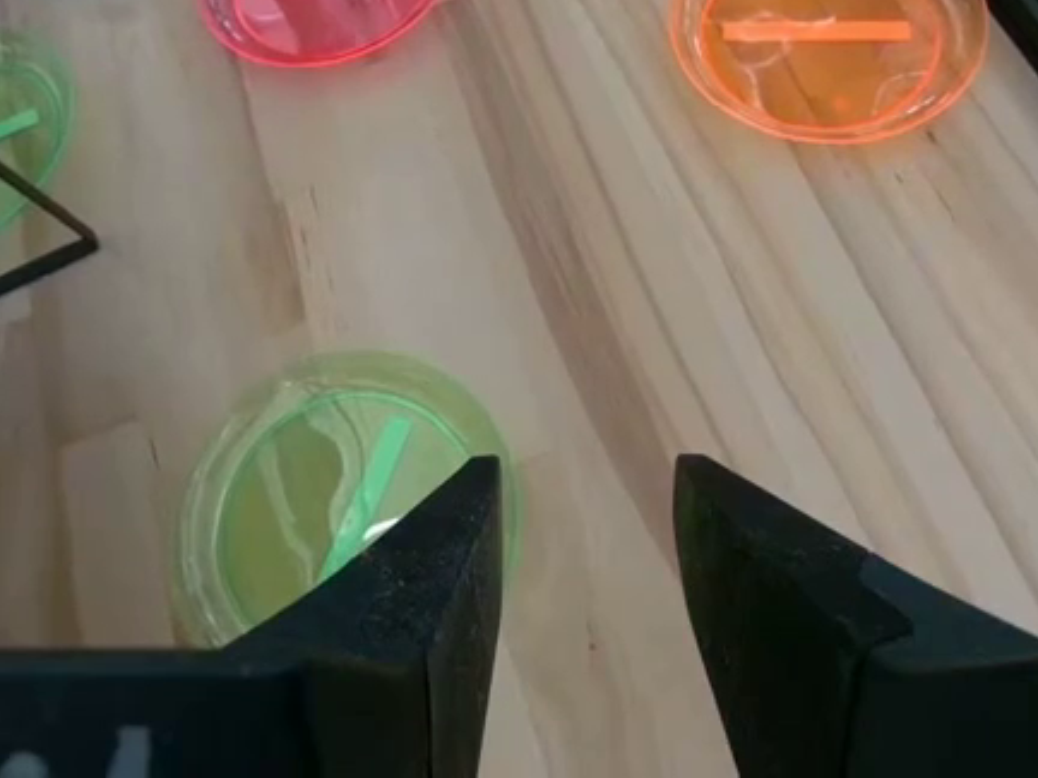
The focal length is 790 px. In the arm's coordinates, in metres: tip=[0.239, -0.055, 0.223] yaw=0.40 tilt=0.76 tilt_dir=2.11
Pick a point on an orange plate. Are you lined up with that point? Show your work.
Orange plate: pixel (830, 13)
Spot straight below the gripper: (617, 615)
Error right in the image ≈ 0.126 m
Error up in the image ≈ 0.306 m
Image right, in the arm's axes = (cos(yaw), sin(yaw)) = (cos(0.40), sin(0.40)) = (0.921, 0.389)
Image up, in the arm's axes = (-sin(yaw), cos(yaw)) = (-0.389, 0.921)
Move = error right × image right + error up × image up = 0.126 × (0.921, 0.389) + 0.306 × (-0.389, 0.921) = (-0.003, 0.331) m
Target = tip + move = (0.239, -0.055) + (-0.003, 0.331) = (0.236, 0.276) m
Distance to move = √((-0.003)² + 0.331²) = 0.331 m
Lined up (within 0.02 m)? 0.331 ≥ 0.02, so no
